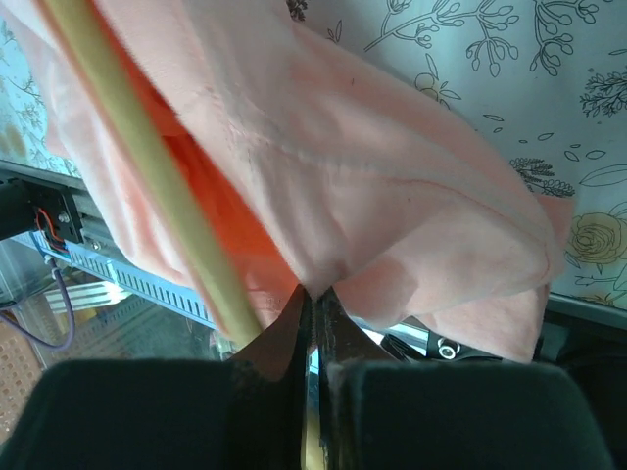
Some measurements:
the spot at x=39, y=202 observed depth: 46 cm.
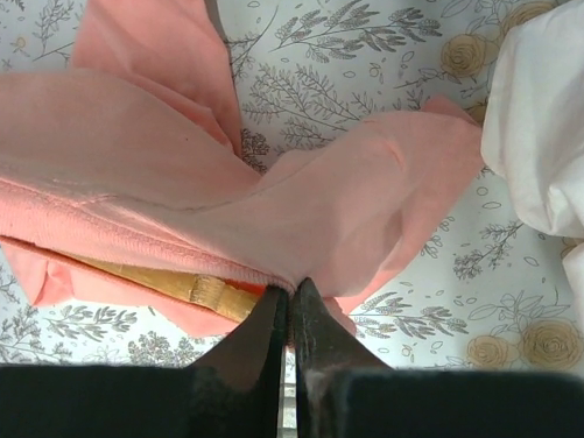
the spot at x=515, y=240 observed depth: 30 cm.
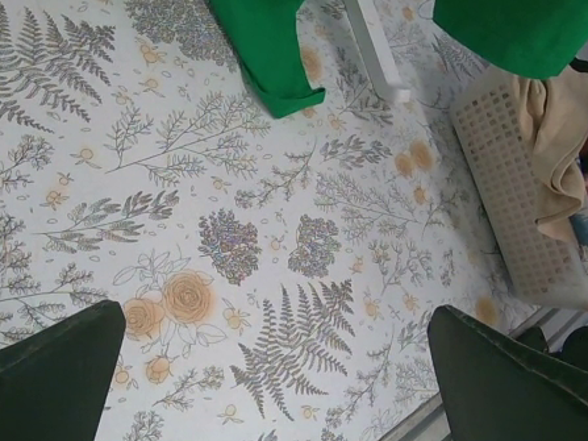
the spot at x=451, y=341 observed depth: 13 cm.
